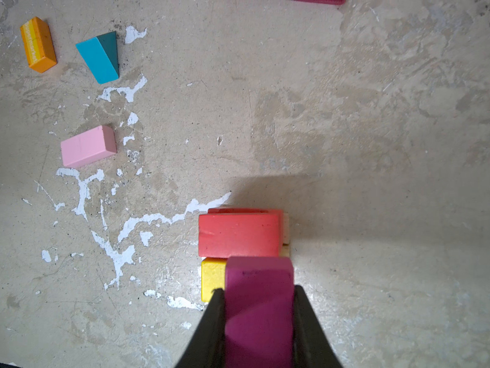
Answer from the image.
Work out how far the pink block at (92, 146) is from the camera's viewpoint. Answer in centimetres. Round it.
23 centimetres
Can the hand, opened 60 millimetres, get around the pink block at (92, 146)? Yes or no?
Yes
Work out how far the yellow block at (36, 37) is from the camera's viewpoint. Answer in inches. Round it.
10 inches
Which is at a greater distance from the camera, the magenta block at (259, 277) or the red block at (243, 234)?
The red block
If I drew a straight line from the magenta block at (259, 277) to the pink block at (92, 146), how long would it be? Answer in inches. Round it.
10 inches
